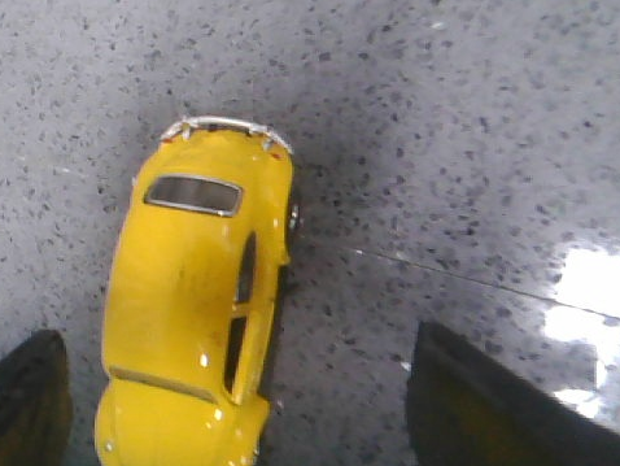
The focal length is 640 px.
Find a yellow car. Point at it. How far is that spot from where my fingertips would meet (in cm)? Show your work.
Where the fingertips would meet: pixel (230, 403), depth ≈ 11.6 cm
Yellow car: pixel (201, 253), depth ≈ 16.3 cm
Ahead = object depth − fingertip depth = 16.3 − 11.6 = 4.7 cm
Right of the fingertips ≈ -0.8 cm
Down from the fingertips ≈ -2.5 cm
Straight-line distance = √(ahead² + right² + down²) = √(4.7² + (-0.8)² + (-2.5)²) = 5.4 cm
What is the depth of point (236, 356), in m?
0.172
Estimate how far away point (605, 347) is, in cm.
16.8
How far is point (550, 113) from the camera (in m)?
0.174
